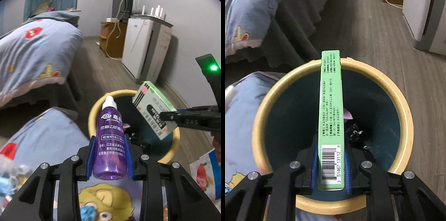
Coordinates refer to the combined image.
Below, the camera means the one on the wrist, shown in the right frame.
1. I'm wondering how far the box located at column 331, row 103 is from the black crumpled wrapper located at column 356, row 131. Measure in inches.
about 12.0 in
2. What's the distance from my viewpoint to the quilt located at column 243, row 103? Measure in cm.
about 27.9 cm
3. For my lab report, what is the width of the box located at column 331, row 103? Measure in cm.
about 1.9 cm
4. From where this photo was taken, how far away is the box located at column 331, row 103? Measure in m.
about 0.108 m
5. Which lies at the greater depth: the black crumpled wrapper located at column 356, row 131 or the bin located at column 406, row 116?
the black crumpled wrapper
